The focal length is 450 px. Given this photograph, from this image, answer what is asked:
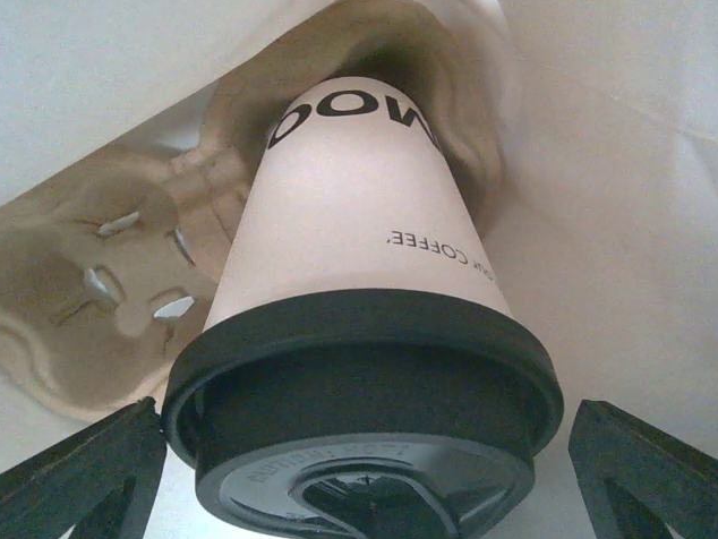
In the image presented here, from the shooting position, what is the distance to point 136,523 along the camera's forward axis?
0.08 meters

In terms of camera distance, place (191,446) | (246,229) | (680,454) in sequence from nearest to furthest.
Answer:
(680,454) → (191,446) → (246,229)

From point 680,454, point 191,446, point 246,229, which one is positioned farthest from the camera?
point 246,229

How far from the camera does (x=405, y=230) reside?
3.95 inches

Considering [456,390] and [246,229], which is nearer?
[456,390]

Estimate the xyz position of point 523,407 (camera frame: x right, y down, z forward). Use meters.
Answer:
(0.034, 0.029, 0.092)

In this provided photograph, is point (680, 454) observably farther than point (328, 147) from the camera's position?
No

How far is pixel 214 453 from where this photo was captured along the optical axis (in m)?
0.08

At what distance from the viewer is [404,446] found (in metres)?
0.08

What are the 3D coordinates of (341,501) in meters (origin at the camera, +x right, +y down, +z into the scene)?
(-0.004, 0.051, 0.097)

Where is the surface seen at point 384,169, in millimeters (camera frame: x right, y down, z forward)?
(7, -26, 117)

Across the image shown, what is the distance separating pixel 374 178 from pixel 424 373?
0.178 ft

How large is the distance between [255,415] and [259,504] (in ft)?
0.10

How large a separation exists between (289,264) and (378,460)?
1.69 inches

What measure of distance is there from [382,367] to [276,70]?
0.13 meters

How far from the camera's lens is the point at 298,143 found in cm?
13.1

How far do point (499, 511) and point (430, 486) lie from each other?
20 mm

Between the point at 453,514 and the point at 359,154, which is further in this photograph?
the point at 359,154

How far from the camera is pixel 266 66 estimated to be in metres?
0.16

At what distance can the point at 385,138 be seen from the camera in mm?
128

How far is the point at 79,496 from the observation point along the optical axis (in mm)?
67

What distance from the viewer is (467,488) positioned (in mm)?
95

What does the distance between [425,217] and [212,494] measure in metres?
0.07
